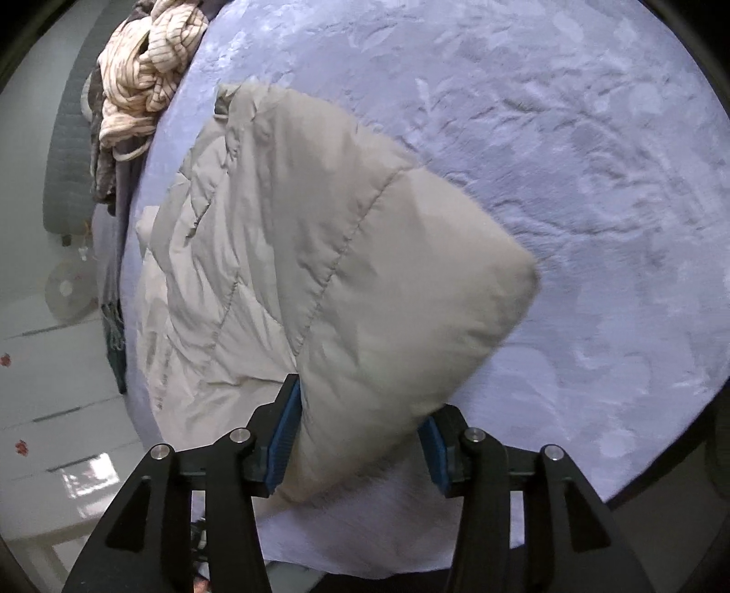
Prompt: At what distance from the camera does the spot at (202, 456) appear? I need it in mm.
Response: 67 millimetres

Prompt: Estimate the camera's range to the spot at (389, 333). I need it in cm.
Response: 8.2 centimetres

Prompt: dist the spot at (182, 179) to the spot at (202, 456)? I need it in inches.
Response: 8.6 inches

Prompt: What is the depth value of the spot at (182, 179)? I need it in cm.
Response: 18.3 centimetres

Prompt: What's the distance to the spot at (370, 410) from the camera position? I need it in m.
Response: 0.088 metres

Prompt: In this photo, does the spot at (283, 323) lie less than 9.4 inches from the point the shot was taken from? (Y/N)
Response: Y

